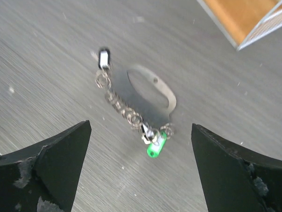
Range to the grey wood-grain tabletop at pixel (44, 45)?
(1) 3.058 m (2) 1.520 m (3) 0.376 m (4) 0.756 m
3
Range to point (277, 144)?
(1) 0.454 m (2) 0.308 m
2
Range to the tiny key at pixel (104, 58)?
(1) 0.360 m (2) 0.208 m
1
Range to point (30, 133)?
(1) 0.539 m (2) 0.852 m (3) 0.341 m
3
